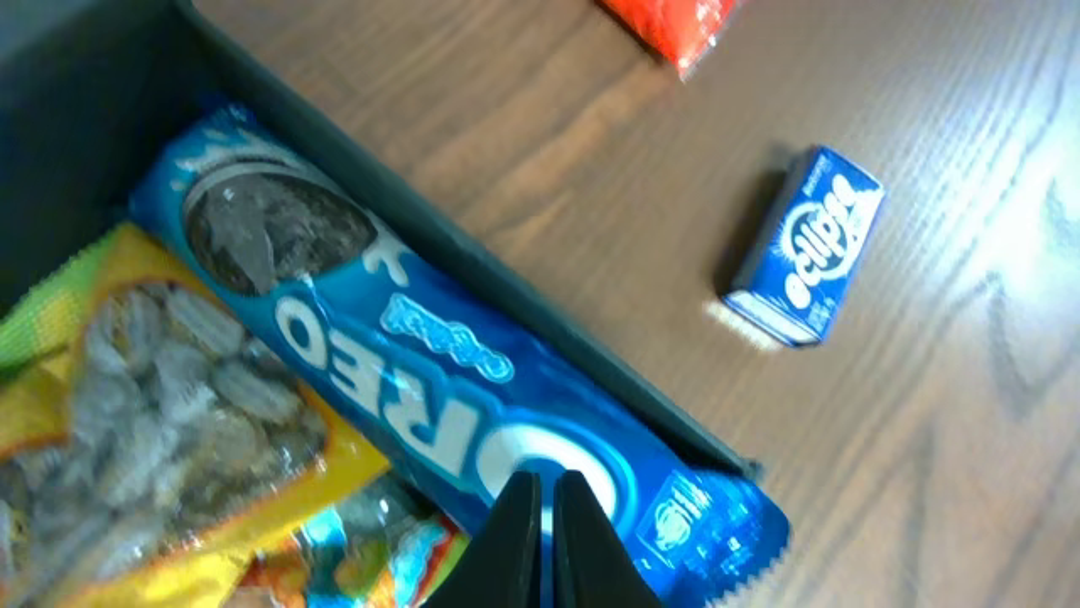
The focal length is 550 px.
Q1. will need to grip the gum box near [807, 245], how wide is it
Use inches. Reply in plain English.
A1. The gum box near [807, 245] is roughly 1.6 inches across.

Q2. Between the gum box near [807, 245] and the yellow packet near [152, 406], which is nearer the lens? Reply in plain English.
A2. Looking at the yellow packet near [152, 406] and the gum box near [807, 245], the camera sits closer to the yellow packet.

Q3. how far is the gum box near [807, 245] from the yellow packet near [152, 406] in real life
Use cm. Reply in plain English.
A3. The 3D distance between the yellow packet near [152, 406] and the gum box near [807, 245] comes to 22.2 centimetres.

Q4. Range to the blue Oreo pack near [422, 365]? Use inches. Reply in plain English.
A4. The depth of the blue Oreo pack near [422, 365] is 4.8 inches.

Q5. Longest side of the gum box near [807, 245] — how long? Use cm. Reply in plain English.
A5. Tip to tip, the gum box near [807, 245] measures about 8.2 centimetres.

